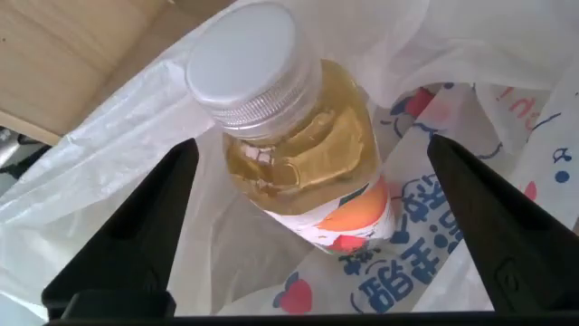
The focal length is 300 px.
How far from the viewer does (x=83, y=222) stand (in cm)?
16.8

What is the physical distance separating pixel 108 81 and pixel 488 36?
1.647 feet

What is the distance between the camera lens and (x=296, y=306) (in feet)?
0.702

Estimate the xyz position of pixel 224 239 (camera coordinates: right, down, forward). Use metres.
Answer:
(-0.055, 0.068, 0.257)

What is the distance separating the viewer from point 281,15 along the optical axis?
0.267 feet

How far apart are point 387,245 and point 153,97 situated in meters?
0.178

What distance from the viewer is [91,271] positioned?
0.067 metres

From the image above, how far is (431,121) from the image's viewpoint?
8.64 inches

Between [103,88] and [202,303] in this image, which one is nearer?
[202,303]

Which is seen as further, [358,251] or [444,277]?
[358,251]

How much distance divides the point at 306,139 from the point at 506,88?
0.570ft

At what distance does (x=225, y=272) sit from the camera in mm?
247

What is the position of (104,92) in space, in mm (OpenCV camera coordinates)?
(-281, -106, 447)

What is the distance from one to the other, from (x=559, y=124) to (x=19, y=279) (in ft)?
0.852

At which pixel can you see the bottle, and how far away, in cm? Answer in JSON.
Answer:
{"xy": [289, 118], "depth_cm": 8.1}

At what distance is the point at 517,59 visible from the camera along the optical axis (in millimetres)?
169

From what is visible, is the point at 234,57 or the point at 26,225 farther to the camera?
the point at 26,225

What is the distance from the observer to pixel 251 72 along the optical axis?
75mm
